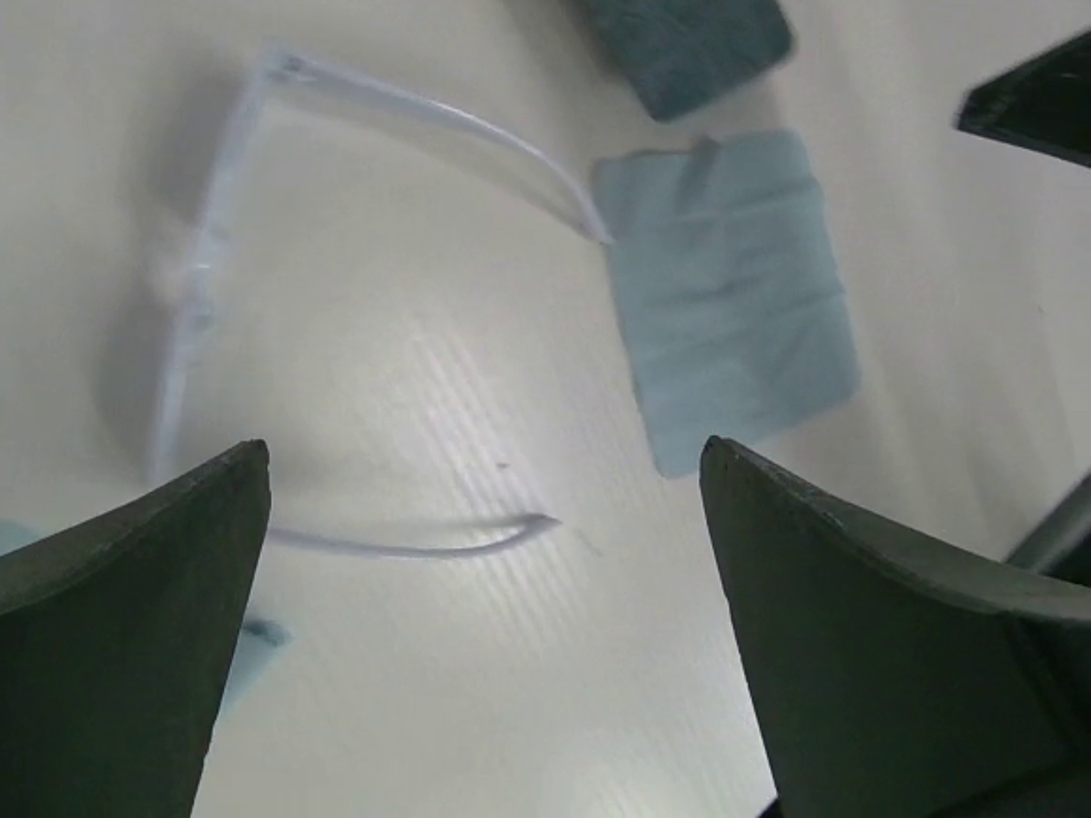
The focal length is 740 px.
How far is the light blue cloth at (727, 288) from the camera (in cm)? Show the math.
True span ~ 13.5 cm
Edge pixels: (700, 149), (758, 441)
Span in pixels = sqrt((758 - 700)**2 + (441 - 149)**2) = 298 px
Distance = focal length * true span / span in pixels = 740 * 13.5 / 298 = 33.5 cm
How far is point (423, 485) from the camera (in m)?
0.270
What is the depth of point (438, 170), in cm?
27.8
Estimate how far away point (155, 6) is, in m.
0.239
